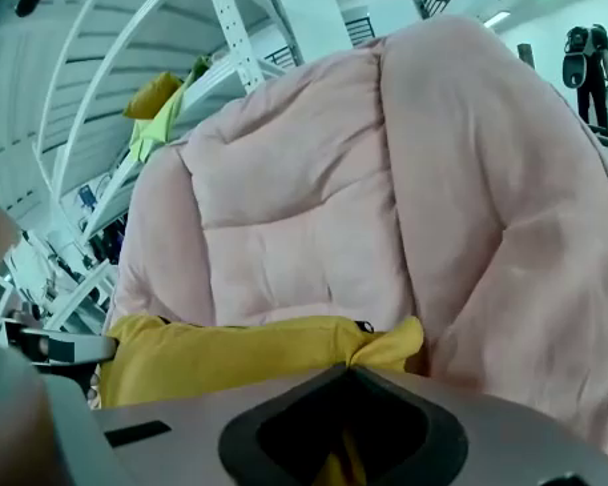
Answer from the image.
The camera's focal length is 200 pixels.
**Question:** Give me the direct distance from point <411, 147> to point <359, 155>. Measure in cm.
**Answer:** 7.7

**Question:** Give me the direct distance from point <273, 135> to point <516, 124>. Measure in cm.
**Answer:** 27.6

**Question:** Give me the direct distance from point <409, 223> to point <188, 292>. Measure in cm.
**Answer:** 36.7

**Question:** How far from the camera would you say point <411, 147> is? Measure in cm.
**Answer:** 17.7

